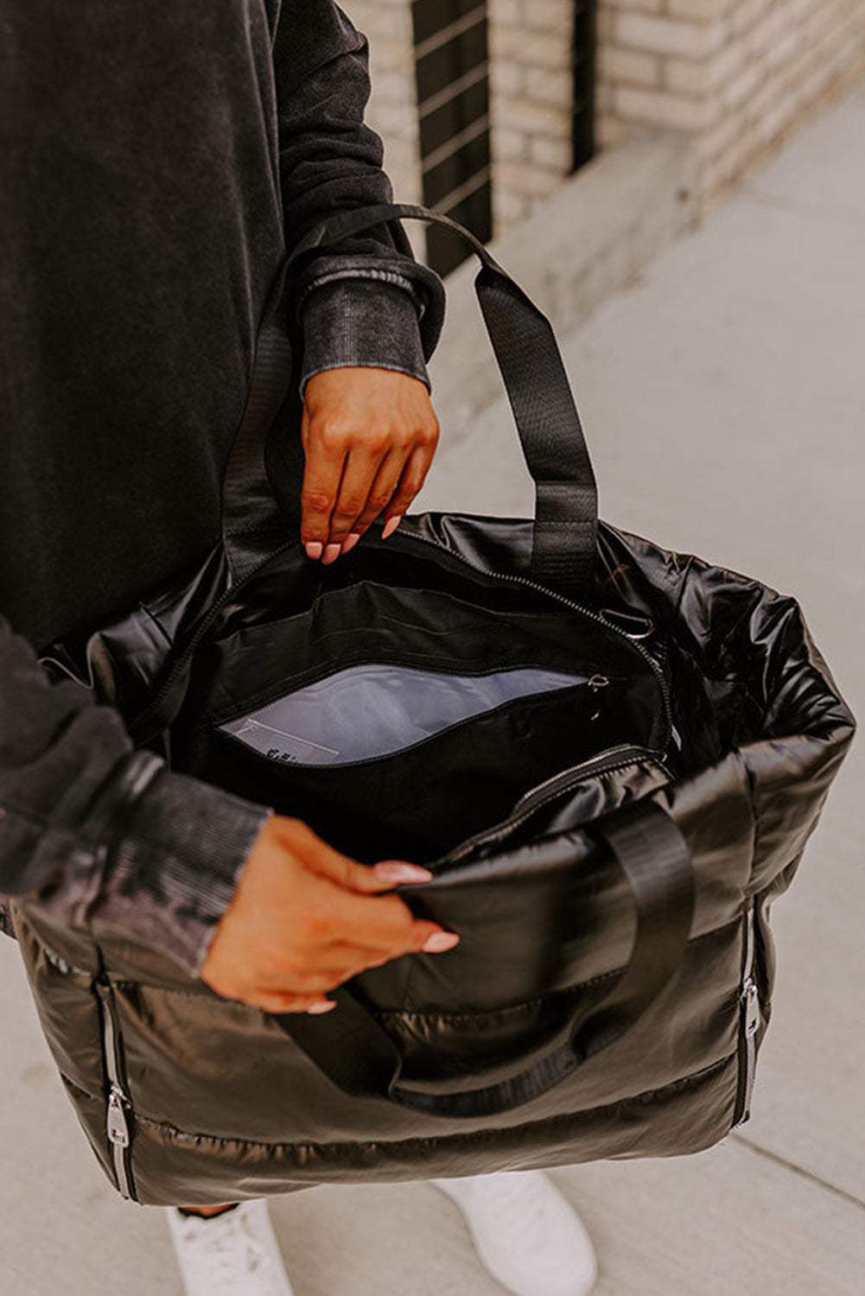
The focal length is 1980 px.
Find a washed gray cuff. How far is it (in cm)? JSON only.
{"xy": [176, 865], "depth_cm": 103.2}
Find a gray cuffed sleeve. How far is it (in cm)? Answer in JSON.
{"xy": [362, 324], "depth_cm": 130.7}
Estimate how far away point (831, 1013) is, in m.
1.763
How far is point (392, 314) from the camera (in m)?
1.324
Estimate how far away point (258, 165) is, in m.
1.278
